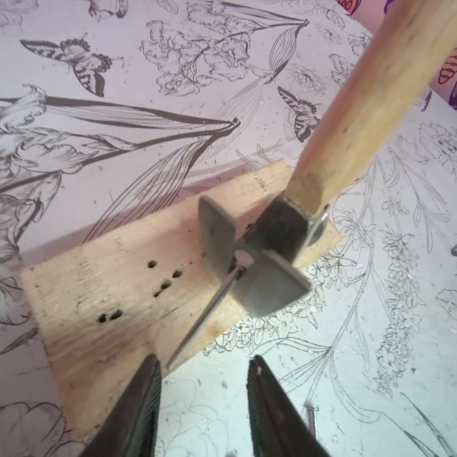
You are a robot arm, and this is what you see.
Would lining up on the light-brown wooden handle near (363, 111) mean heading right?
yes
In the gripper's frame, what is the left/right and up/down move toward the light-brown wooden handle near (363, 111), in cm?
It's 5.0cm to the right and 8.1cm up.
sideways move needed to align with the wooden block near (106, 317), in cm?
It's 5.1cm to the left.
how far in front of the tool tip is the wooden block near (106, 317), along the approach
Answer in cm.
I'd say 3.5cm.
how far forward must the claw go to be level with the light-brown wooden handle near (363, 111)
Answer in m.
0.025m forward.
